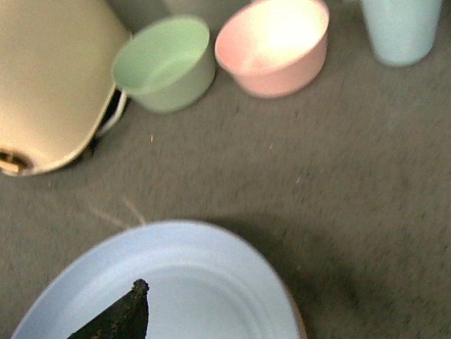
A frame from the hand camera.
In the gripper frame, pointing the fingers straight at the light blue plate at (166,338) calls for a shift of 8.9 centimeters to the left and 15.8 centimeters down.
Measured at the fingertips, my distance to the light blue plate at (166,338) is 22.4 centimeters.
